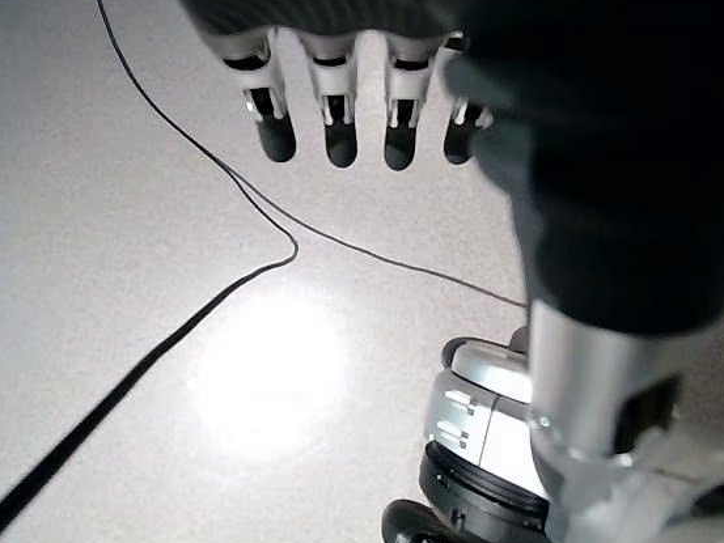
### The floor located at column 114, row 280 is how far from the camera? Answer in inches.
Approximately 26.8 inches.

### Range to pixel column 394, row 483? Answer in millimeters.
Looks like 536 millimeters.

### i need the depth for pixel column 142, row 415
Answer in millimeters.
The depth is 617 millimeters.

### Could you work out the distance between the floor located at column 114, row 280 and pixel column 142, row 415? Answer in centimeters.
Looks like 22.6 centimeters.

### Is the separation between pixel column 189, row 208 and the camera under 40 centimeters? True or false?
False.

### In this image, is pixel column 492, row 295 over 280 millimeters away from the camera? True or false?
True.

